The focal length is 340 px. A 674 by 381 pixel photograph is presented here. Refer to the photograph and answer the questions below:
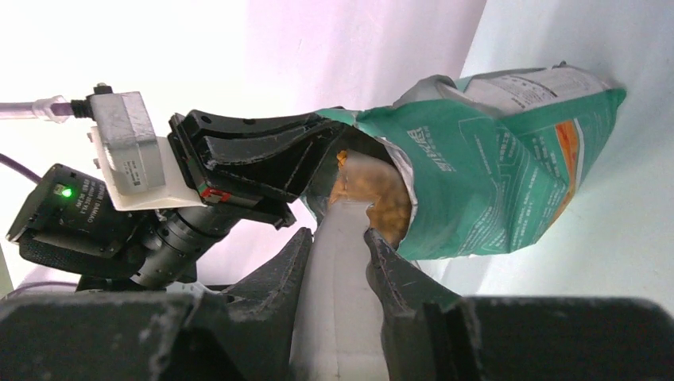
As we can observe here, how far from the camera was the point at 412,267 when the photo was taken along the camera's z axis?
0.313ft

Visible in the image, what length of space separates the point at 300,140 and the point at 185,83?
20.44 inches

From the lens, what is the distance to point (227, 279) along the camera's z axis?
0.922 m

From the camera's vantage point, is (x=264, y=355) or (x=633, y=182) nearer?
(x=264, y=355)

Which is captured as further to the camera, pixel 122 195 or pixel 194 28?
pixel 194 28

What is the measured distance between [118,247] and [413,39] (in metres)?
0.656

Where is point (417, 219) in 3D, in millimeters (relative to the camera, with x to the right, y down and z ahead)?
(44, 16, 192)

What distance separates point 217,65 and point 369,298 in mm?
674

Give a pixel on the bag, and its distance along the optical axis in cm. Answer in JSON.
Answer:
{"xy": [509, 175], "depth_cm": 27.0}

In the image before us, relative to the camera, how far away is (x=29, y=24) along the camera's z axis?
579 millimetres

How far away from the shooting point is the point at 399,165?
19.1 centimetres

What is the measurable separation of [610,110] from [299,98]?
1.735 ft

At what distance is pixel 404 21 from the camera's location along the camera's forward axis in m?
0.681

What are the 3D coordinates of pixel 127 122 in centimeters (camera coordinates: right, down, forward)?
(-10.8, -3.5, 17.2)

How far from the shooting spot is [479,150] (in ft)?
0.811

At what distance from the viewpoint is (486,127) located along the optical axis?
257 mm

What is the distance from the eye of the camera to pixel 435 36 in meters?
0.703

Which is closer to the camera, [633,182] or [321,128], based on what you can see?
[321,128]

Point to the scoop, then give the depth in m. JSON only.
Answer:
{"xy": [334, 333], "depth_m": 0.085}
